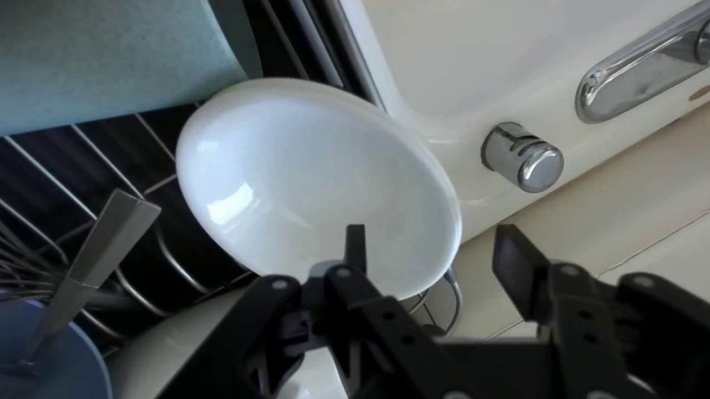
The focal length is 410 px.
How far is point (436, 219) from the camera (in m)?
0.169
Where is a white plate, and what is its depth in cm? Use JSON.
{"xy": [310, 166], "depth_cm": 18.4}
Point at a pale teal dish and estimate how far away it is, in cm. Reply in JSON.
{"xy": [111, 61], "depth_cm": 13.9}
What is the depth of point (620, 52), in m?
0.354
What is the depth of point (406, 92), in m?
0.319
